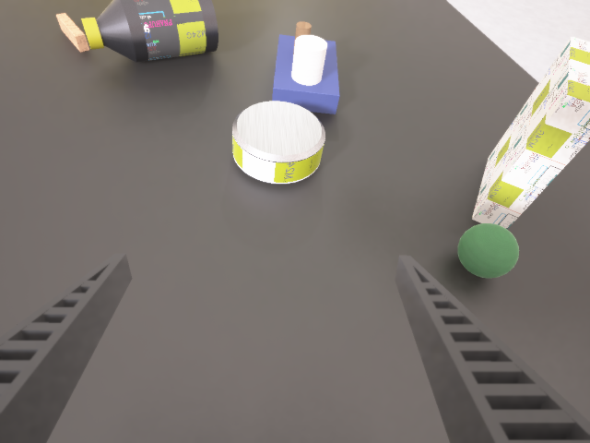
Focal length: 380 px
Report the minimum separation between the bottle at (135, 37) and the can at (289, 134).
5.3 inches
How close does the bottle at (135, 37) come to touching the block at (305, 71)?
2.7 inches
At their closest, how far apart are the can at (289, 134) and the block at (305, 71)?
1.4 inches
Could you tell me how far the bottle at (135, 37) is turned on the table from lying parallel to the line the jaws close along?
27°
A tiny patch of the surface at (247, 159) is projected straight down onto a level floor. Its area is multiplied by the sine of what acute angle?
0°
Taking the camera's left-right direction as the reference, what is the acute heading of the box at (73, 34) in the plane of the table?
50°
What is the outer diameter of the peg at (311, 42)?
1.3 inches
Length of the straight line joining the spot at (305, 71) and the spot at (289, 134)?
4.0 inches
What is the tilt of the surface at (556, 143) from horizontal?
90°
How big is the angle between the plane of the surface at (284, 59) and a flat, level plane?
0°
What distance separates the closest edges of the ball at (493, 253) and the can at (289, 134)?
5.4 inches
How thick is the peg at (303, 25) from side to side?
0.7 inches
